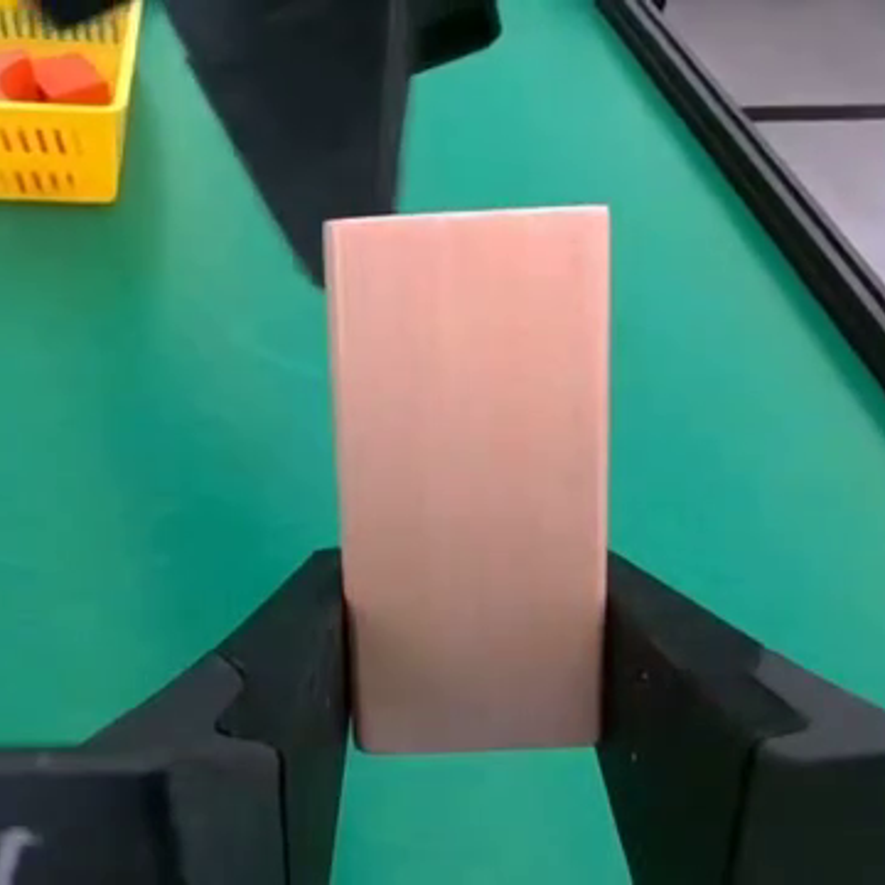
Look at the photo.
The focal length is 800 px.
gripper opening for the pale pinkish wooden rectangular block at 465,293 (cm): 3
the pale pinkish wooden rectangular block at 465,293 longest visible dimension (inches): 2
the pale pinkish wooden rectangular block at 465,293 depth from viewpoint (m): 0.08
